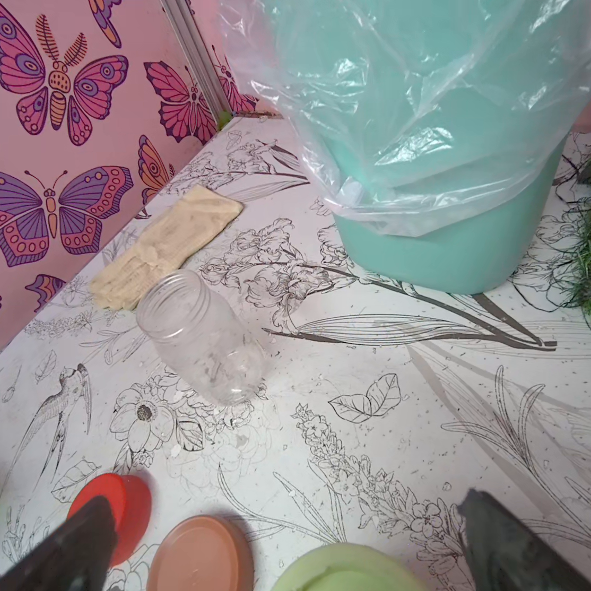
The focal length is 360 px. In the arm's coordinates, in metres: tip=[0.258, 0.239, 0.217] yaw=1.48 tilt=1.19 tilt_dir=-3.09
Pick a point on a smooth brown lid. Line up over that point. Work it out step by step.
Smooth brown lid: pixel (202, 566)
Spot straight below the gripper: (348, 561)
Error right in the image ≈ -0.137 m
Error up in the image ≈ 0.016 m
Image right, in the arm's axes = (cos(yaw), sin(yaw)) = (cos(1.48), sin(1.48)) = (0.091, 0.996)
Image up, in the arm's axes = (-sin(yaw), cos(yaw)) = (-0.996, 0.091)
Move = error right · image right + error up · image up = -0.137 · (0.091, 0.996) + 0.016 · (-0.996, 0.091) = (-0.028, -0.135) m
Target = tip + move = (0.258, 0.239) + (-0.028, -0.135) = (0.230, 0.104) m
Length of the move = √((-0.028)² + (-0.135)²) = 0.138 m
Lined up before moving (within 0.02 m)? 0.138 ≥ 0.02, so no
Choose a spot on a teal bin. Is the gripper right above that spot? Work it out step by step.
Teal bin: pixel (467, 257)
Spot straight below the gripper: (348, 561)
Error right in the image ≈ 0.110 m
Error up in the image ≈ 0.207 m
Image right, in the arm's axes = (cos(yaw), sin(yaw)) = (cos(1.48), sin(1.48)) = (0.091, 0.996)
Image up, in the arm's axes = (-sin(yaw), cos(yaw)) = (-0.996, 0.091)
Move = error right · image right + error up · image up = 0.110 · (0.091, 0.996) + 0.207 · (-0.996, 0.091) = (-0.196, 0.128) m
Target = tip + move = (0.258, 0.239) + (-0.196, 0.128) = (0.062, 0.367) m
Length of the move = √((-0.196)² + 0.128²) = 0.234 m
Lined up (within 0.02 m)? 0.234 ≥ 0.02, so no
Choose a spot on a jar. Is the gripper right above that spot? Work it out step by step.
Jar: pixel (209, 348)
Spot straight below the gripper: (348, 561)
Error right in the image ≈ -0.110 m
Error up in the image ≈ 0.148 m
Image right, in the arm's axes = (cos(yaw), sin(yaw)) = (cos(1.48), sin(1.48)) = (0.091, 0.996)
Image up, in the arm's axes = (-sin(yaw), cos(yaw)) = (-0.996, 0.091)
Move = error right · image right + error up · image up = -0.110 · (0.091, 0.996) + 0.148 · (-0.996, 0.091) = (-0.157, -0.096) m
Target = tip + move = (0.258, 0.239) + (-0.157, -0.096) = (0.101, 0.143) m
Length of the move = √((-0.157)² + (-0.096)²) = 0.184 m
Lined up (within 0.02 m)? 0.184 ≥ 0.02, so no
